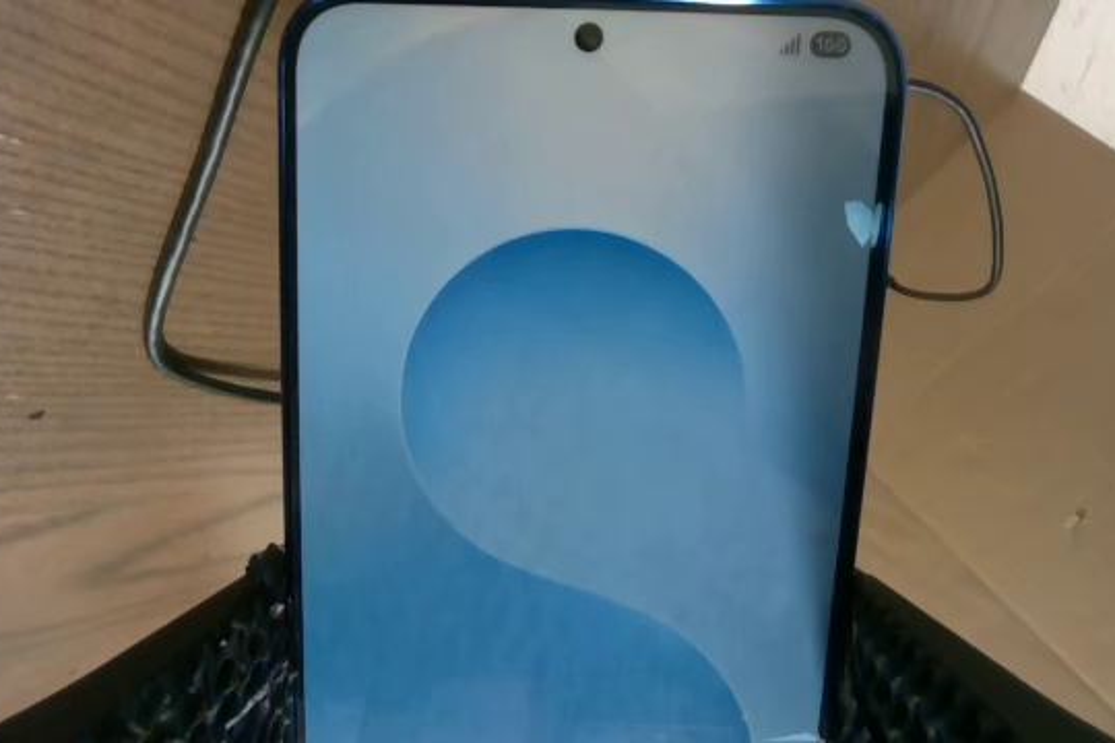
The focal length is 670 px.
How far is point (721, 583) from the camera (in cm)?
8.8
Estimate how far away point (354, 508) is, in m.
0.088
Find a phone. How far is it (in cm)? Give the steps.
Position in the image: (593, 174)
Endpoints: (285, 372), (874, 372)
Apparent size = 874 - 285 = 589 px
True size ≈ 7.4 cm
Depth = focal length × true size / apparent size = 670 × 7.4 / 589 = 8.4 cm
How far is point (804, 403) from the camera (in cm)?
8.5
